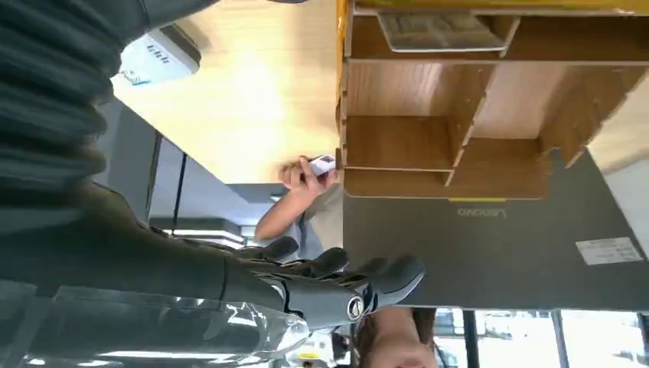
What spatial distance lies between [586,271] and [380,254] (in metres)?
0.231

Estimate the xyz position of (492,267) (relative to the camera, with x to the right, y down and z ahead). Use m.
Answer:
(0.194, 0.094, 0.382)

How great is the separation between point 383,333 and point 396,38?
2.087 feet

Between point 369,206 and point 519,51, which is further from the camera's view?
point 369,206

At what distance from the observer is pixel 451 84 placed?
0.268 metres

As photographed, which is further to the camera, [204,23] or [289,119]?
[289,119]

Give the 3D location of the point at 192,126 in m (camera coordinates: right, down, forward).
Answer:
(-0.193, -0.087, 0.478)

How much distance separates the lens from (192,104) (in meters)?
0.415

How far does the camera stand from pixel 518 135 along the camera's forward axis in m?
0.314

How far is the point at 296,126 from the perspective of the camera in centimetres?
47.8

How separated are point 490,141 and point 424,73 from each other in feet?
0.357

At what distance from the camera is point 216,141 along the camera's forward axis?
1.746ft

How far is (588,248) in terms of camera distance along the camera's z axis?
386mm

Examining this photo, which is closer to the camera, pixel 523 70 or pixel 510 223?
pixel 523 70

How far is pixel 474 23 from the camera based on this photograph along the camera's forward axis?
17.1 cm

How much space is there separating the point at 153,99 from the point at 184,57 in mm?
134

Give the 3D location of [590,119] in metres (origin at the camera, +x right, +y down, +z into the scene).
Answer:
(0.203, -0.051, 0.251)

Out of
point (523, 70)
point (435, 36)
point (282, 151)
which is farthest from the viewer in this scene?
point (282, 151)

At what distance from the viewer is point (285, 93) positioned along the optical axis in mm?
389

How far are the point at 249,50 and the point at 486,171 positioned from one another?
0.822ft

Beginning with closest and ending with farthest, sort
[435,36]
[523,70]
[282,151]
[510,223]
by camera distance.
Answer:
[435,36] → [523,70] → [510,223] → [282,151]

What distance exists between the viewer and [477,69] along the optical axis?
23.4cm

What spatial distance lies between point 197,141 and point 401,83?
376 mm
